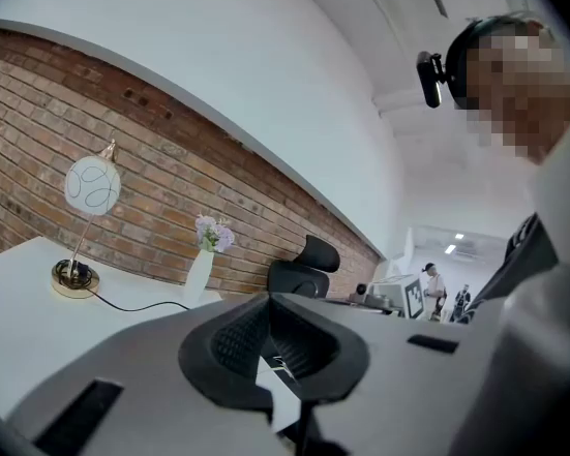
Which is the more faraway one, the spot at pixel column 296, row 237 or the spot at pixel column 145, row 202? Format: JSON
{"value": "spot at pixel column 296, row 237"}

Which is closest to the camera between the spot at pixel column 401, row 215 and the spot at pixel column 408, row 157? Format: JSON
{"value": "spot at pixel column 408, row 157"}

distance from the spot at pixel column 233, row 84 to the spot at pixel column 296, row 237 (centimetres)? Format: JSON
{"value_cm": 87.7}

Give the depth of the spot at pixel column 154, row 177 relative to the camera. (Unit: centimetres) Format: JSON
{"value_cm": 45.1}

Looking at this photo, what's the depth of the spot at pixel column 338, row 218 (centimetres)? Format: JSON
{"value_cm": 121.3}

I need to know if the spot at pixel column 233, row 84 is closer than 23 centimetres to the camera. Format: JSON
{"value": false}

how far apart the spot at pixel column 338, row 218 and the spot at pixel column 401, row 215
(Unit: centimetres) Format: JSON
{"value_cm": 224.0}

